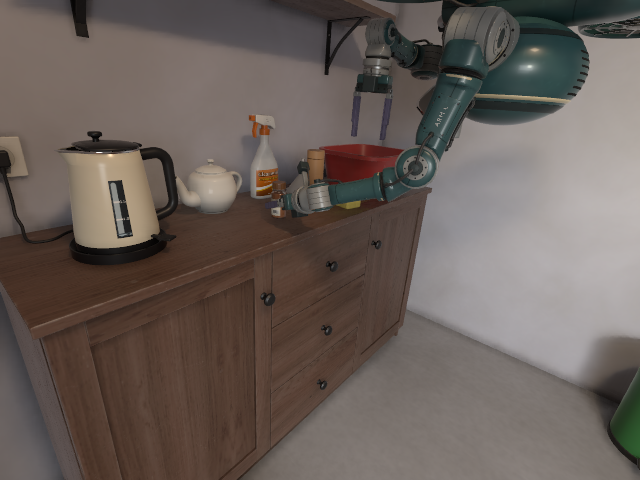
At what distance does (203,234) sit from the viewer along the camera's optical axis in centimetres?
83.5

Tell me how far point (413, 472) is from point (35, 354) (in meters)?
1.125

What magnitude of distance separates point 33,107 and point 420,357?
1673 mm

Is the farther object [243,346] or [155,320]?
[243,346]

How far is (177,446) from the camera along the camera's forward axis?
2.594ft

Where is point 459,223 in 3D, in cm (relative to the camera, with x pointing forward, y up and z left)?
(170.1, 8.3, -69.9)

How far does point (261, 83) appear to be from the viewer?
1.155 metres

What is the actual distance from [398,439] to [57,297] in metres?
1.174

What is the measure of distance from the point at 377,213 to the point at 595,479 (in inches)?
45.64

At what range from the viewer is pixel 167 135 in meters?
0.964

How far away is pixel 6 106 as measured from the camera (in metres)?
0.698

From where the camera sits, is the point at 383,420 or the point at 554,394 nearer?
the point at 383,420

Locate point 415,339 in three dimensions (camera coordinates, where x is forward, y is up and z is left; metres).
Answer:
(1.775, -0.521, -0.500)

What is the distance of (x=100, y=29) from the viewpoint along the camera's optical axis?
779 mm

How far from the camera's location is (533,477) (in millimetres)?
1138

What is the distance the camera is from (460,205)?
1675mm

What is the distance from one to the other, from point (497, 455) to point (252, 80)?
5.087 ft

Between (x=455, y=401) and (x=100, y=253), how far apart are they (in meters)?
1.404

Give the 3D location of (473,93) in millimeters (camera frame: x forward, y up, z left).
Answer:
(608, 263, -275)

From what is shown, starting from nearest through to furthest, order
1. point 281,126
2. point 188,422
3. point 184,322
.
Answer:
point 184,322, point 188,422, point 281,126

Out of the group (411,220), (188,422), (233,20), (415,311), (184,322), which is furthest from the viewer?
(415,311)

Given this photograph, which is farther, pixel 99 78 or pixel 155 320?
pixel 99 78

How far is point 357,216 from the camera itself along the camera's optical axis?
107.1 centimetres
